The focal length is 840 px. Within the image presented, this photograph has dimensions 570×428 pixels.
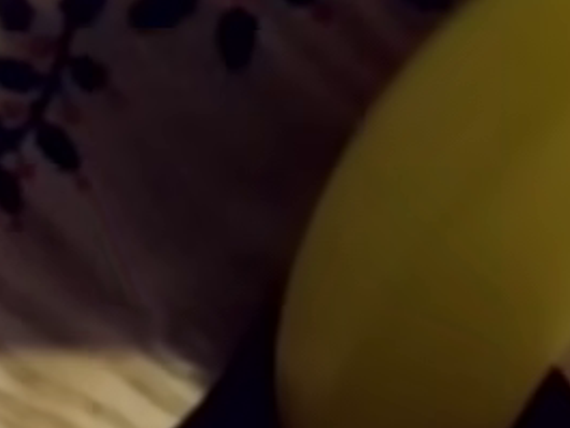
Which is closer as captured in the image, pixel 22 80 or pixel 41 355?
pixel 22 80

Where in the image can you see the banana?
[536, 164]

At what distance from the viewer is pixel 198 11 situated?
97 mm

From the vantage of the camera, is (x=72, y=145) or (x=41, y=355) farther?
(x=41, y=355)

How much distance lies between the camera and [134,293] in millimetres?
124

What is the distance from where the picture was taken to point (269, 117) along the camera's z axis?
0.347 feet

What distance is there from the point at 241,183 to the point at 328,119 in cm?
1.5

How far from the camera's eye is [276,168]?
4.35 inches

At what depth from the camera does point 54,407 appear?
0.138 m

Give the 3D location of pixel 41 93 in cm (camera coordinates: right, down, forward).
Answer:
(-3.1, -1.5, 10.3)

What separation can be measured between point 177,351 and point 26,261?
0.029 metres

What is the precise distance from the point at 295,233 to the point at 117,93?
3.2 cm

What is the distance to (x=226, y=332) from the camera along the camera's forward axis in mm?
130

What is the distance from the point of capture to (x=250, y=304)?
0.126 meters

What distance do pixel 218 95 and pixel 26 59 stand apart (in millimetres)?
25

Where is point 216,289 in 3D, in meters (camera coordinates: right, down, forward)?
(-0.010, 0.011, 0.124)

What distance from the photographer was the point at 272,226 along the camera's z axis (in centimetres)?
11.7
